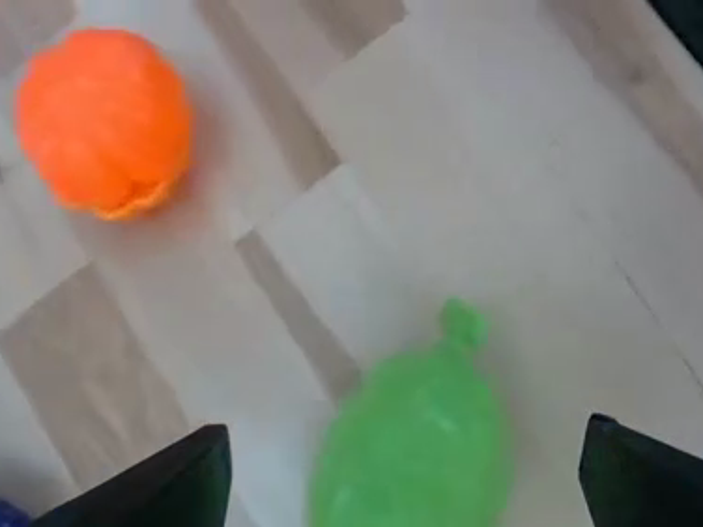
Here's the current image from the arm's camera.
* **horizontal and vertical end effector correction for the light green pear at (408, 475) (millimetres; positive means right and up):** +5, -21
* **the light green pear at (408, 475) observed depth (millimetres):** 140
